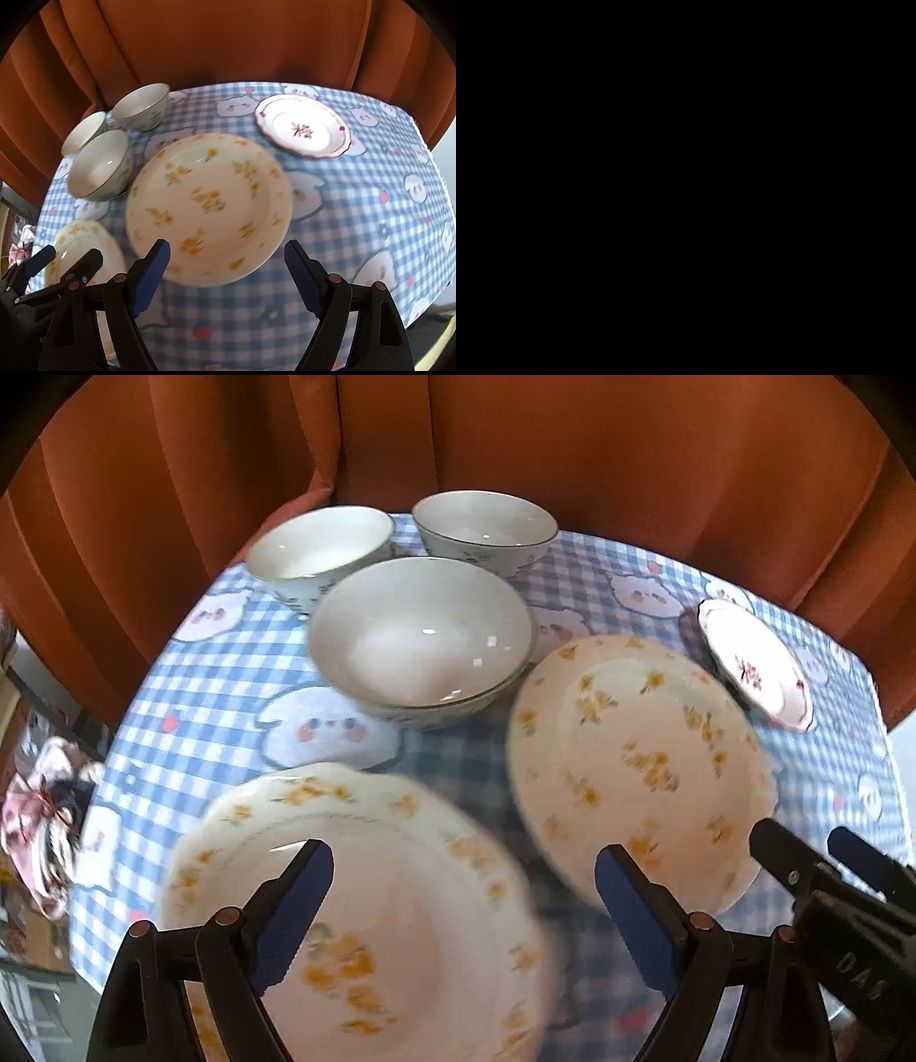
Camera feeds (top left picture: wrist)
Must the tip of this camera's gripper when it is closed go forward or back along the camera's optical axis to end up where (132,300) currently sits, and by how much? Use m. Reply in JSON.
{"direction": "back", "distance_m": 0.071}

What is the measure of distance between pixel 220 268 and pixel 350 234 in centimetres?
18.4

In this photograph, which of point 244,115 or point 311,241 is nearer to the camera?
point 311,241

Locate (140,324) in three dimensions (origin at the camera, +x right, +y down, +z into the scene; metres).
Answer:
(-0.110, 0.165, 0.160)

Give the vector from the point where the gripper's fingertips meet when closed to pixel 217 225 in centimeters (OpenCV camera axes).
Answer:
(-1.2, -0.1, 8.2)

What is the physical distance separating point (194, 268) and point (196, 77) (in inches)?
16.91

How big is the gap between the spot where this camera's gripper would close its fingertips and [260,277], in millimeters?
89

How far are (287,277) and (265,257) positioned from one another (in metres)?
0.052

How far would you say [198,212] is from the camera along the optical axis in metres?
0.222

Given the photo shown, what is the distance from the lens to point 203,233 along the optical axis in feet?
0.679

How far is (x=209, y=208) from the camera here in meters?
0.224

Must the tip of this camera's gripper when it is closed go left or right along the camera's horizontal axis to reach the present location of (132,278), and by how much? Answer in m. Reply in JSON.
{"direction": "left", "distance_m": 0.046}

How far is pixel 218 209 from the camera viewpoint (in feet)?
0.729

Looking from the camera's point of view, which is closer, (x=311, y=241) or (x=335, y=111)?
(x=311, y=241)

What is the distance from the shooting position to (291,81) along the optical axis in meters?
0.376

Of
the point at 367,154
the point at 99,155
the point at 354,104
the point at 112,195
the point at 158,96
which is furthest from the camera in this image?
the point at 354,104

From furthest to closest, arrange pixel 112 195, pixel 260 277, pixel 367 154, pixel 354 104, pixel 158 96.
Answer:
pixel 354 104
pixel 158 96
pixel 367 154
pixel 112 195
pixel 260 277

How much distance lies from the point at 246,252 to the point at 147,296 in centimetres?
11.6

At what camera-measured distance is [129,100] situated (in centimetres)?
29.6

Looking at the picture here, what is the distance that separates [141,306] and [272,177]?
0.618 feet

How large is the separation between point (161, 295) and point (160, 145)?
24.3 centimetres

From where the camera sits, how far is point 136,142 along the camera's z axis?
0.310 metres

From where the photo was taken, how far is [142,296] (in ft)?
0.217

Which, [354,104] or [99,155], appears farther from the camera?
[354,104]

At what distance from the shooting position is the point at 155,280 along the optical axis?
8.3cm

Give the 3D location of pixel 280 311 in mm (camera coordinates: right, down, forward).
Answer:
(62, 132, 164)

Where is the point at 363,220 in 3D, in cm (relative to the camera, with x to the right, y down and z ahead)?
(20.6, 3.8, 20.2)
